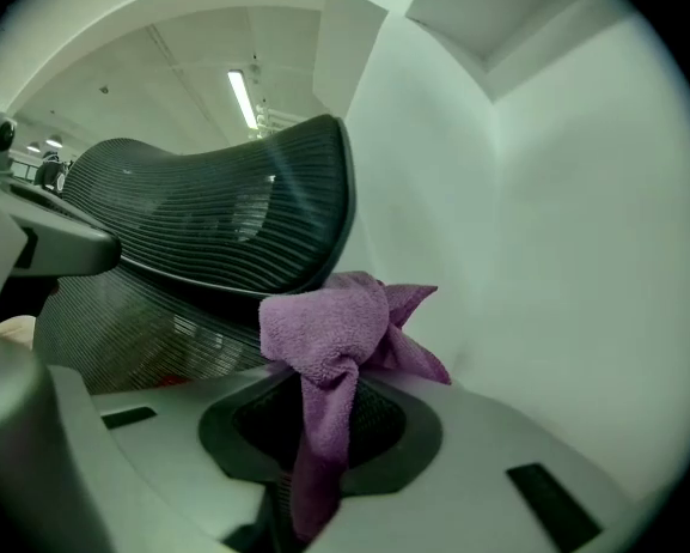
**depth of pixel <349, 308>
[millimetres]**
89

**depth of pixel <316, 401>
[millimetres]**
82

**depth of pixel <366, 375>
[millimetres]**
84

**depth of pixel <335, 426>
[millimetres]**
78

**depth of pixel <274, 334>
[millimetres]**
85

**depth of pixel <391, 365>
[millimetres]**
98

